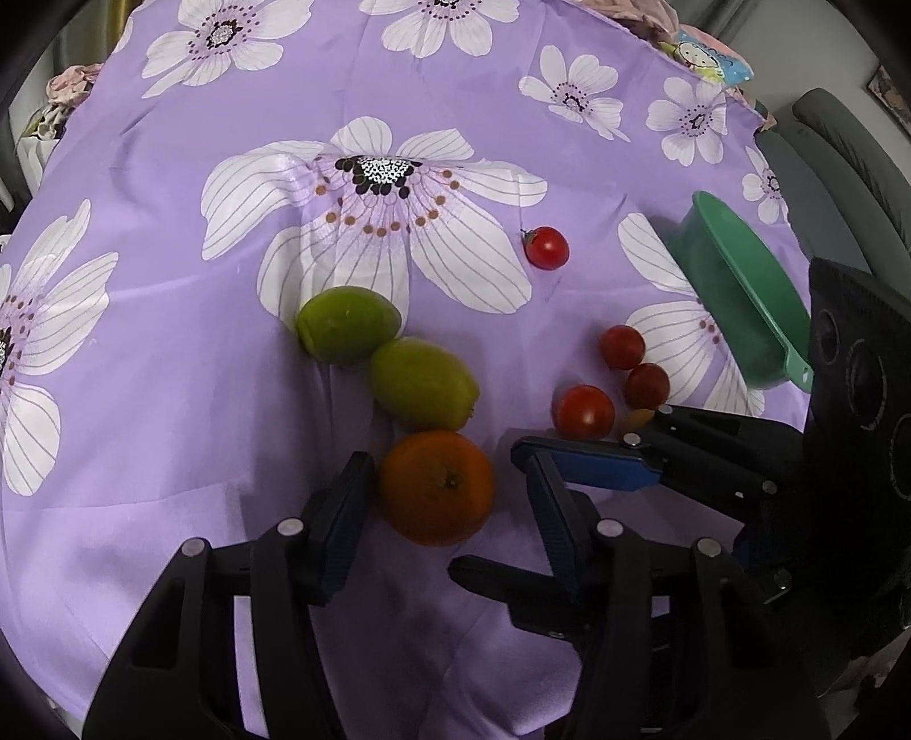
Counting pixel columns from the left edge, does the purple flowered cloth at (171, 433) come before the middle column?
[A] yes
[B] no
[A]
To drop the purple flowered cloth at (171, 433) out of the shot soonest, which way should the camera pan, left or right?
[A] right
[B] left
[A]
